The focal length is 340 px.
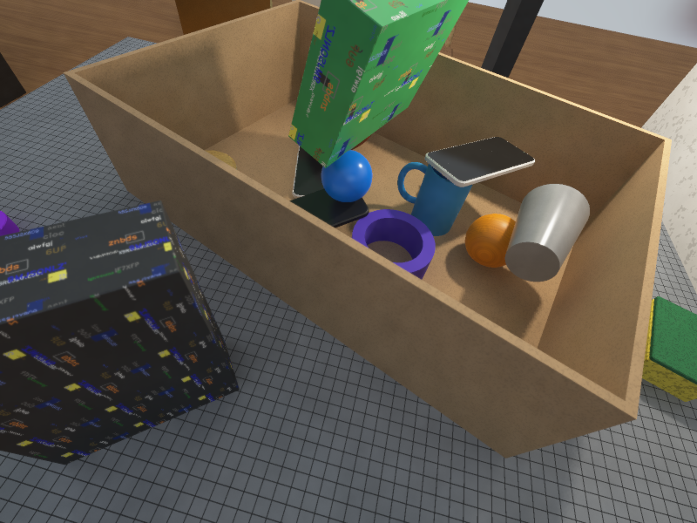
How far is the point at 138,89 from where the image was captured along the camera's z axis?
1.446ft

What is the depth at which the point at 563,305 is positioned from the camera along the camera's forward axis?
1.368ft

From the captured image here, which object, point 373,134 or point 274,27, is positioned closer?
point 274,27

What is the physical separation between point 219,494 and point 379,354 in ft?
0.63

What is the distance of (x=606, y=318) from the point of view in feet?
0.97

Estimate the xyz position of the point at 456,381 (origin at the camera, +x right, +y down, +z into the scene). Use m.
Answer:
(0.096, 0.107, 0.302)

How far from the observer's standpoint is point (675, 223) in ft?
1.86

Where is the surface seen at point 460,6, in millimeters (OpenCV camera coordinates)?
(126, -288, 383)

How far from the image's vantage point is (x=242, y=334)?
39.2 centimetres

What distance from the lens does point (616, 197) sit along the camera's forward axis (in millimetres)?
469

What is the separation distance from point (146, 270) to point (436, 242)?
0.40 m

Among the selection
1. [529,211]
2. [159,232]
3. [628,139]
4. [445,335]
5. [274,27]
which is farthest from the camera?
[274,27]

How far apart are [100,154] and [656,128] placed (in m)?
1.02

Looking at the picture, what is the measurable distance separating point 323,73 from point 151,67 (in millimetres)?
271

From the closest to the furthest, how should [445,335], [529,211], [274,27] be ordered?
[445,335]
[529,211]
[274,27]

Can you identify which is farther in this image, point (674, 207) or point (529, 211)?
point (674, 207)

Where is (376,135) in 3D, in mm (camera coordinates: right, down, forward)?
(55, -245, 659)

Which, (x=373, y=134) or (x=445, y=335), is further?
(x=373, y=134)

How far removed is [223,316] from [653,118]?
881mm

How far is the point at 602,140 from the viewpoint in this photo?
0.46 metres

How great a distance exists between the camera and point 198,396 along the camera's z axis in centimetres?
31.9

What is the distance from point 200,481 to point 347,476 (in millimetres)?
132

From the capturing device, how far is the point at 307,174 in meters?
0.56
